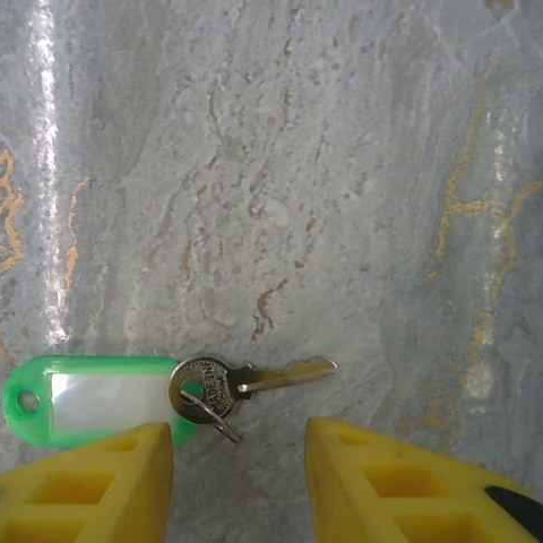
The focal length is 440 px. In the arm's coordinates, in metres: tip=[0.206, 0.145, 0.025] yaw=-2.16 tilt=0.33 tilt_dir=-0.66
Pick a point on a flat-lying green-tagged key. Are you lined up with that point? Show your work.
Flat-lying green-tagged key: at (204, 388)
Where the gripper would land: (236, 415)
Offset right in the image ≈ -0.008 m
Offset up in the image ≈ 0.007 m
Image right, in the arm's axes = (cos(yaw), sin(yaw)) = (cos(-2.16), sin(-2.16)) = (-0.556, -0.831)
Image up, in the arm's axes = (-sin(yaw), cos(yaw)) = (0.831, -0.556)
Move = offset right × image right + offset up × image up = -0.008 × (-0.556, -0.831) + 0.007 × (0.831, -0.556) = (0.010, 0.003) m
Target = tip + move = (0.206, 0.145) + (0.010, 0.003) = (0.216, 0.148) m
Length of the move = √(0.010² + 0.003²) = 0.010 m
Lined up (within 0.02 m)? 0.010 < 0.02, so yes
